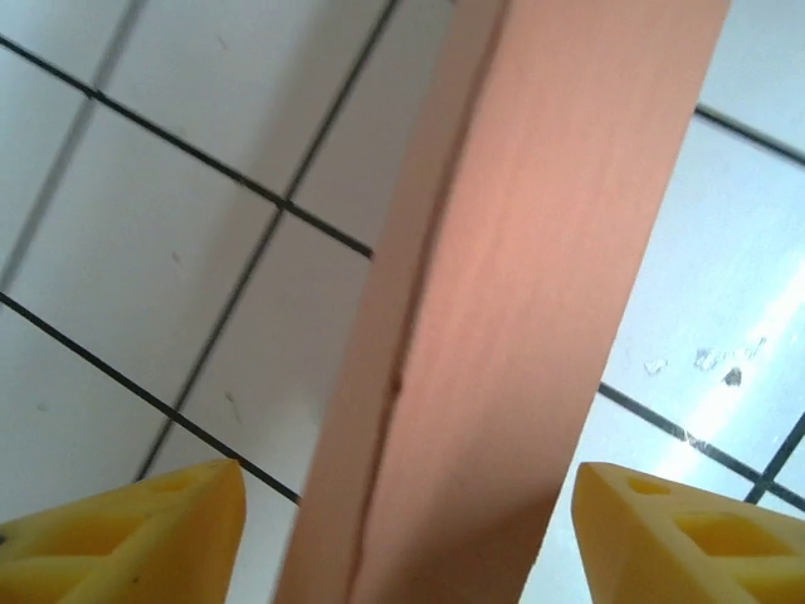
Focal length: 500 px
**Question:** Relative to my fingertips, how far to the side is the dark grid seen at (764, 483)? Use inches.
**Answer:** right: 4.8

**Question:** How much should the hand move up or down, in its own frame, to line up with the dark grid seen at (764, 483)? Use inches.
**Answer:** down: 2.3

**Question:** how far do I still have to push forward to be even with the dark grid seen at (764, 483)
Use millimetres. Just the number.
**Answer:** 56

